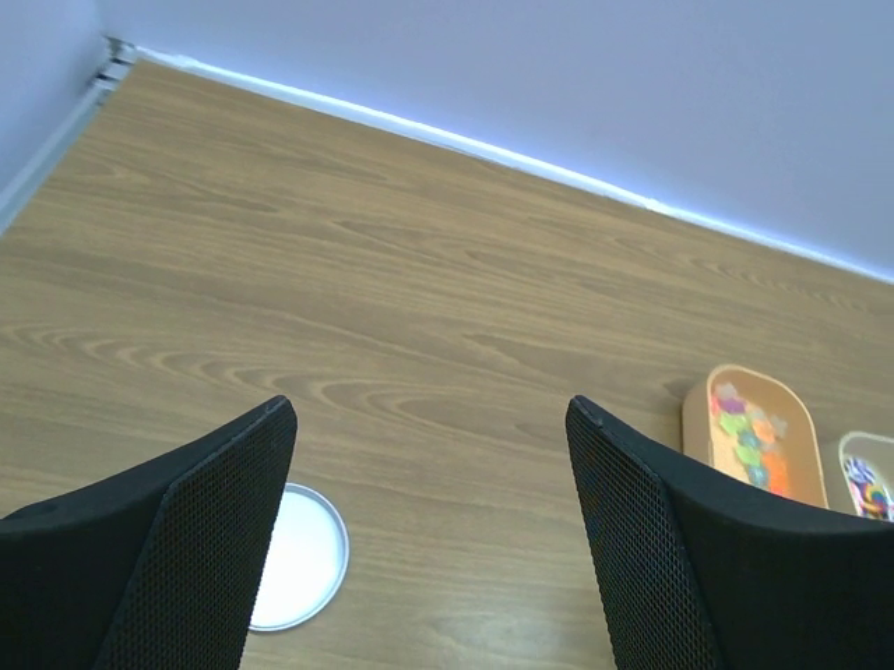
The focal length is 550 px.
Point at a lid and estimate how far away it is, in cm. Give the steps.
Pixel: (305, 566)
Edge pixels: (291, 625), (322, 497)
Apparent size = √((322 − 291)² + (625 − 497)²) = 132 px
Real size ≈ 7.7 cm
Depth = focal length × real size ÷ apparent size = 550 × 7.7 ÷ 132 = 32.1 cm
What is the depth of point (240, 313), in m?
0.420
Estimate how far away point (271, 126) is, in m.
0.538
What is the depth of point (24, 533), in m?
0.060
